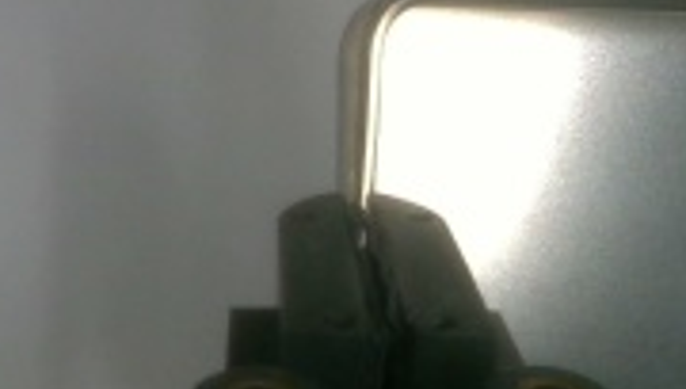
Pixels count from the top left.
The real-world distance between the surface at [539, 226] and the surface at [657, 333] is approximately 0.02m.
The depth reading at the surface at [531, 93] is 0.10m.
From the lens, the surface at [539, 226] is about 0.10m away.
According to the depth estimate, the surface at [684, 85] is 0.10m from the camera.
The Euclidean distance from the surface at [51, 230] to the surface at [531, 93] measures 0.11m.
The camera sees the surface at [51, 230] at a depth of 0.17m.
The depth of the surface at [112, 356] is 0.16m.
